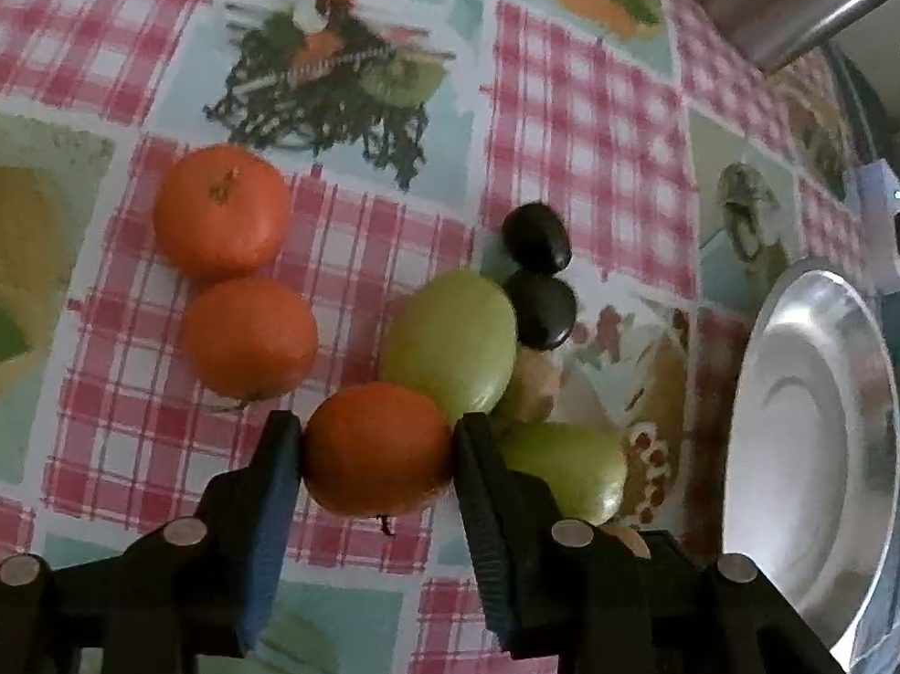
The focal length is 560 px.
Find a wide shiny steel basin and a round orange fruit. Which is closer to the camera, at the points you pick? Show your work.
Wide shiny steel basin: pixel (815, 416), depth ≈ 25.8 cm
Round orange fruit: pixel (251, 338), depth ≈ 14.0 cm
Comparison: 14.0 < 25.8
Closer: round orange fruit
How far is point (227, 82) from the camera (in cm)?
18.9
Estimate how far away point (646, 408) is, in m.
0.21
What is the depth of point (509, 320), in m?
0.17
